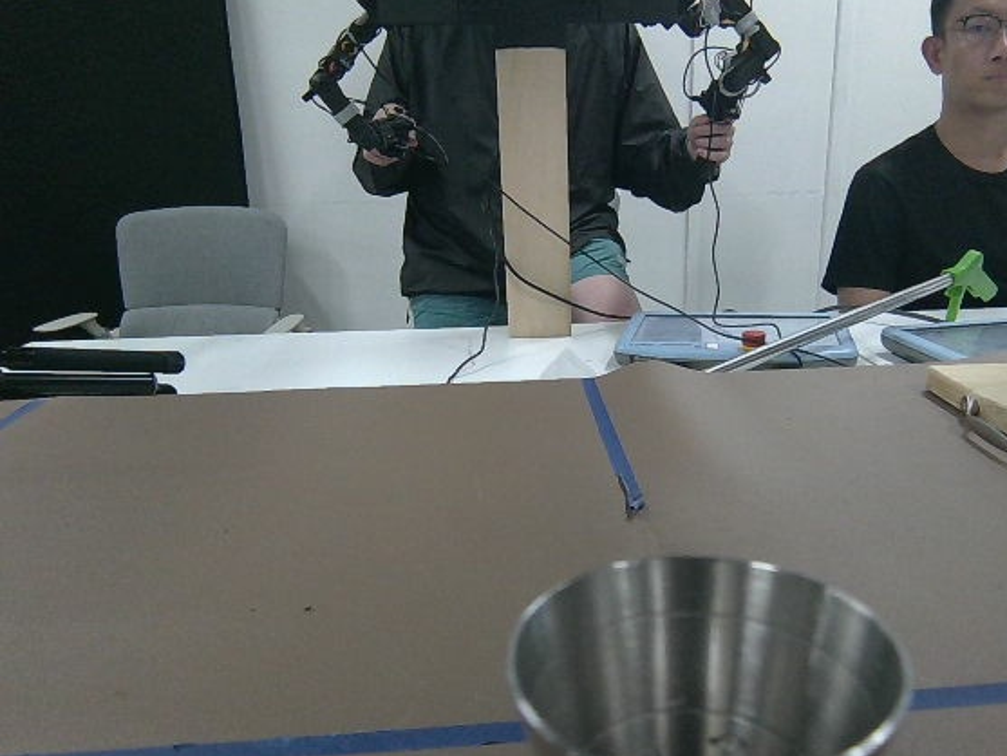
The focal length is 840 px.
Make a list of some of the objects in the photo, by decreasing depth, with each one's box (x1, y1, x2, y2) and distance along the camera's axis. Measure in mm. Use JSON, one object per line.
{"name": "gray office chair", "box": [34, 206, 304, 338], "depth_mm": 2146}
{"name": "blue tablet", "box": [615, 311, 859, 367], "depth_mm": 1092}
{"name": "red button", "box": [741, 329, 767, 349], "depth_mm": 1016}

